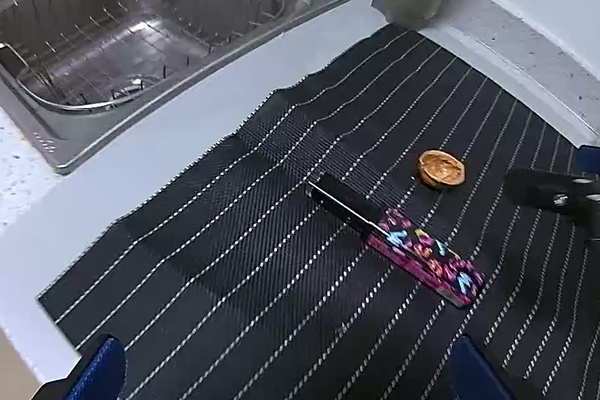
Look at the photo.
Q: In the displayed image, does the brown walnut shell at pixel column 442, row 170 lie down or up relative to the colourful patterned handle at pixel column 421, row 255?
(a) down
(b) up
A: (b) up
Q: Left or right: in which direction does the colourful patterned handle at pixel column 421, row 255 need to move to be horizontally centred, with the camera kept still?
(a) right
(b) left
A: (b) left
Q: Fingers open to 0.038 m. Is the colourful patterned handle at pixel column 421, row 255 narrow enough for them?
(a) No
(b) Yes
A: (b) Yes
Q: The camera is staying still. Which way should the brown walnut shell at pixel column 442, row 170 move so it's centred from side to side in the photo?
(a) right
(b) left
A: (b) left
